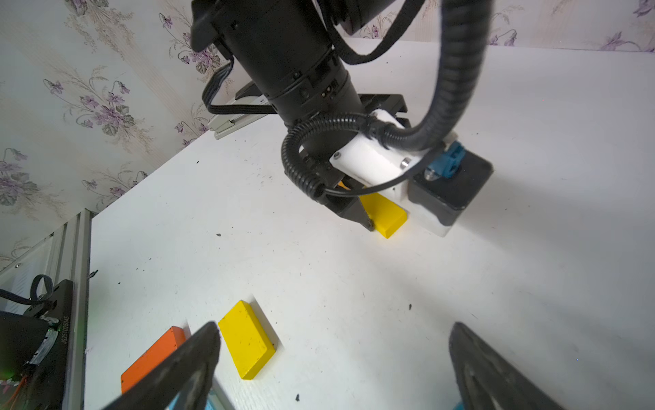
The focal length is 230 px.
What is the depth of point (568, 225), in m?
0.194
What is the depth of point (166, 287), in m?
0.298
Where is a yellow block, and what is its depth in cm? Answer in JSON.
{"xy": [251, 347], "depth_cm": 20.6}
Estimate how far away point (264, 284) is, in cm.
25.5
